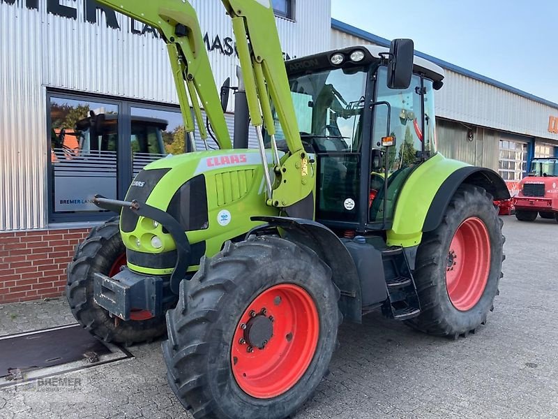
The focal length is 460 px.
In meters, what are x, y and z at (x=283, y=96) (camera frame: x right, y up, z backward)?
(0.03, 0.82, -3.37)

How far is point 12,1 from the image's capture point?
512 centimetres

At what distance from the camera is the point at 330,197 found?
3.96m

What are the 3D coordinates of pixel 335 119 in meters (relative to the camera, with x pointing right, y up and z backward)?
(0.47, 0.76, -3.92)

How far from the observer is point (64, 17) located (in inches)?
217

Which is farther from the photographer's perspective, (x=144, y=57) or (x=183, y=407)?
(x=144, y=57)

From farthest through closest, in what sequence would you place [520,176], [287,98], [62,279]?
[520,176] → [62,279] → [287,98]

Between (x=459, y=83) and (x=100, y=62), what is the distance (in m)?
11.6

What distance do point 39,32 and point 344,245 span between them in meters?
4.42

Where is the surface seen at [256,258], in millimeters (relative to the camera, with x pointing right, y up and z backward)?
(-134, -290, -2730)

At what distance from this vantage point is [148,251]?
3.19 meters

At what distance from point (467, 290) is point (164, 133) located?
441 centimetres

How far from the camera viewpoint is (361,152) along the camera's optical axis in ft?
12.4

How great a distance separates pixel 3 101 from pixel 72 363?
3.14 meters

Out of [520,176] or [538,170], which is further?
[520,176]

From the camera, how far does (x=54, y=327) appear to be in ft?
15.1

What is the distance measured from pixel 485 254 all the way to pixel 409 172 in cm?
135

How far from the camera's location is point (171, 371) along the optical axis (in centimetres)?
252

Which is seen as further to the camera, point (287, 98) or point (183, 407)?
point (287, 98)

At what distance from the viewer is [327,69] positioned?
12.9 feet

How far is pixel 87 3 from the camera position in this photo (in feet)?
18.5

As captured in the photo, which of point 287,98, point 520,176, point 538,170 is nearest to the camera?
point 287,98

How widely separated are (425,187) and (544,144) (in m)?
21.0
